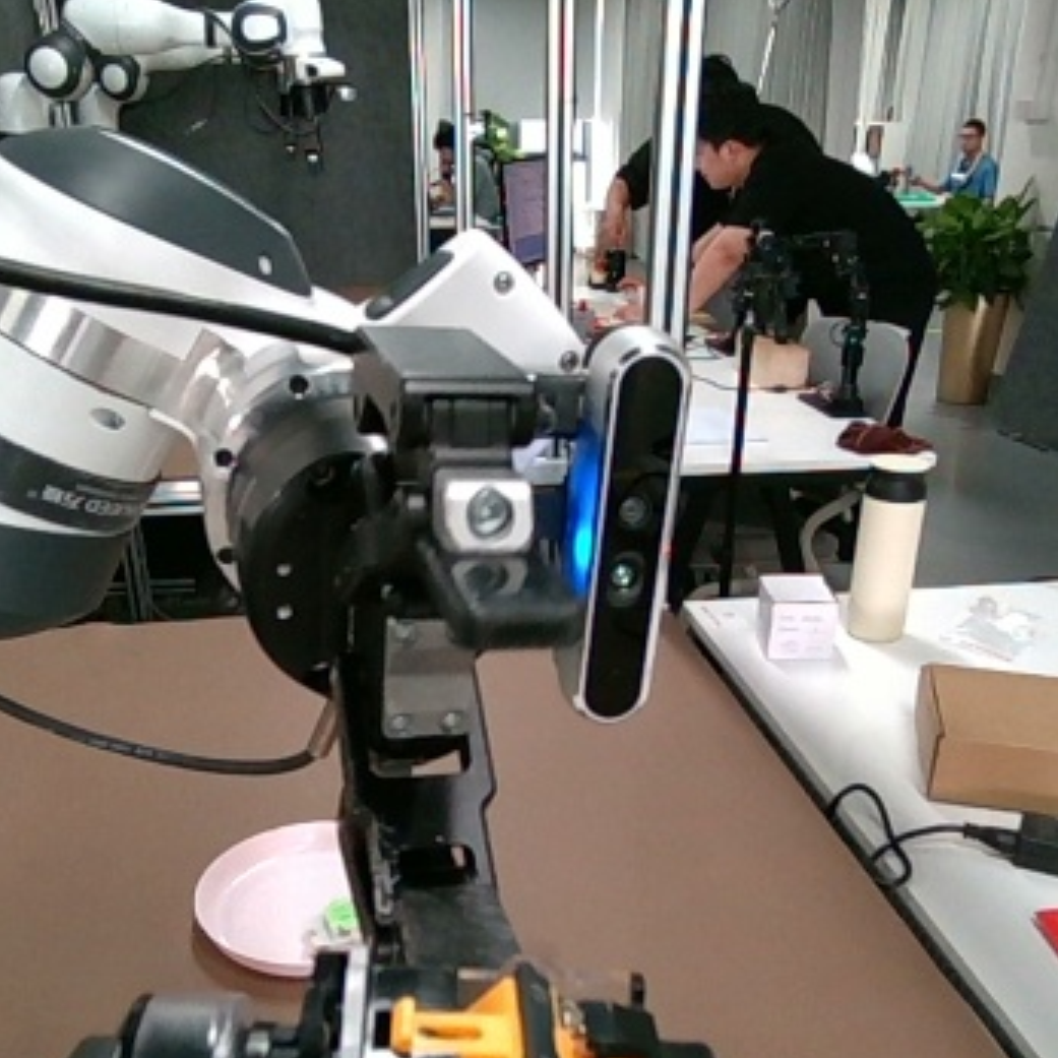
[request] Toward the box at (797, 602): does the plate at (269, 891) go closer to the camera or farther from the camera?
[reply] farther
[request] In the wrist camera image, does the box at (797, 602) need to be moved right or left to be at the plate at (269, 891)?
[reply] left
[request] In the robot's view, is the box at (797, 602) wider than 5 centimeters? (Y/N)
[reply] Y
[request] Which direction in the image, down or up, should the plate at (269, 891) be moved toward the box at (797, 602)?
[reply] up
